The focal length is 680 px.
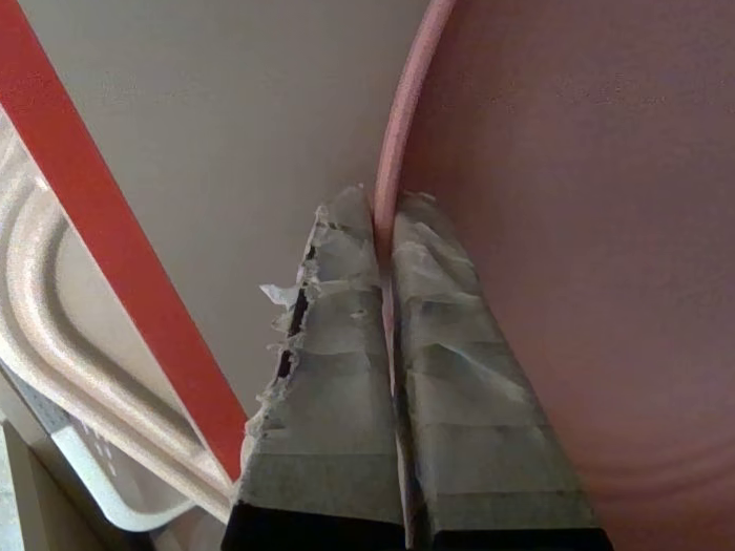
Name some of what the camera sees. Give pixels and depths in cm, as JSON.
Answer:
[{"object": "dish", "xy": [699, 185], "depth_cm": 16.6}, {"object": "pale shelf", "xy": [216, 80], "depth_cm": 11.3}, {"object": "beige tub", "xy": [39, 291], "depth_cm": 20.5}]

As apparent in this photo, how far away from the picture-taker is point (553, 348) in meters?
0.17

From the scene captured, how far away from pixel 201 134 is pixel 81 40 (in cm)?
2.4

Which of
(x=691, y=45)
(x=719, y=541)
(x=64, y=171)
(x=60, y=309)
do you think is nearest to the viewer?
(x=64, y=171)

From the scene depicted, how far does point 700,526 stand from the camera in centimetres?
17.9

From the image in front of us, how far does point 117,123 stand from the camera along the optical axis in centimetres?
10.8

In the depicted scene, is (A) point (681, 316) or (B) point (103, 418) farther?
(B) point (103, 418)

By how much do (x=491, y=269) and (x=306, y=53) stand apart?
63mm

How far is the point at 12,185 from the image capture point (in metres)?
0.20

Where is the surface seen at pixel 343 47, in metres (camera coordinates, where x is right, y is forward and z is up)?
(-0.004, 0.123, 0.041)

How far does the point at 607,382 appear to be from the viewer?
7.02 inches

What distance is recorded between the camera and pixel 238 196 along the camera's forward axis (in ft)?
0.40

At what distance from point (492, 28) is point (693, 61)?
0.173 feet

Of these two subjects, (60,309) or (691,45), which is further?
(60,309)

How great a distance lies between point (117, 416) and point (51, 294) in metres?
0.05

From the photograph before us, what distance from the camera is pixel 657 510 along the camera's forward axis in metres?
0.18

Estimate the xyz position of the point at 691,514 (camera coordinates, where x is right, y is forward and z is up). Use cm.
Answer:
(8.2, 18.1, -6.1)

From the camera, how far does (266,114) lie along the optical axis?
0.394 feet
